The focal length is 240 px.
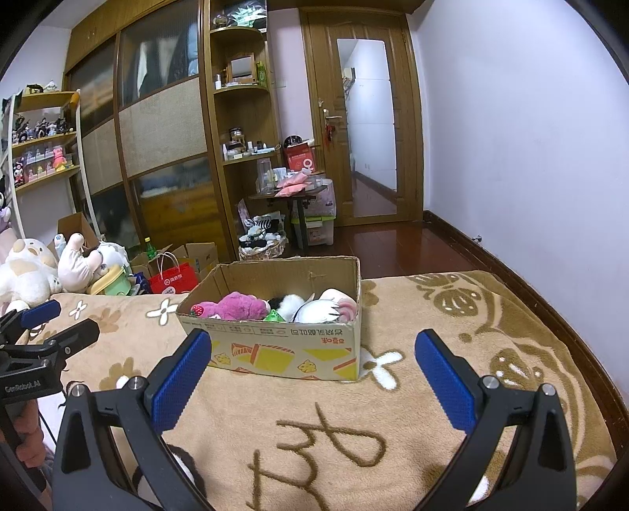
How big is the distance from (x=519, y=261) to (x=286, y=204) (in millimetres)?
1487

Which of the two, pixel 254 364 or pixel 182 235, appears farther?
pixel 182 235

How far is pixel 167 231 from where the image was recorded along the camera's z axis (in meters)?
1.450

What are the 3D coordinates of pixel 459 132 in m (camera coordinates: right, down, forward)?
(0.999, -0.878, 1.266)

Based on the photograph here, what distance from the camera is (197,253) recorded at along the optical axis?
1307mm

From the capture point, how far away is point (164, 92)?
3.207 ft

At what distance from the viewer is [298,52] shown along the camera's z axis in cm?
137.5

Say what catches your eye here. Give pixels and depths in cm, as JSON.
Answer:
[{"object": "pink plush", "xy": [240, 305], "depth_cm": 32.3}, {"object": "cardboard box", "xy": [282, 350], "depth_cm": 27.7}]

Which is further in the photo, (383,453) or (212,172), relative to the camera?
(212,172)

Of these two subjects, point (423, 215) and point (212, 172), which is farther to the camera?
point (423, 215)

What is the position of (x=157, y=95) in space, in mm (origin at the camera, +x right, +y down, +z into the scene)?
(-941, -1002, 978)

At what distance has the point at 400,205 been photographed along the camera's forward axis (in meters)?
2.001

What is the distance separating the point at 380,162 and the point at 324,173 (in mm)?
493

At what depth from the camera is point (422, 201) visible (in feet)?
6.489

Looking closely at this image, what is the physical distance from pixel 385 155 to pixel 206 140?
4.607 feet

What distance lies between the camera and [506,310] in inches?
13.83

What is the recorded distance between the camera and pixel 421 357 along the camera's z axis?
3.81 inches

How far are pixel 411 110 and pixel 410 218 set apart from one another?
0.976 meters
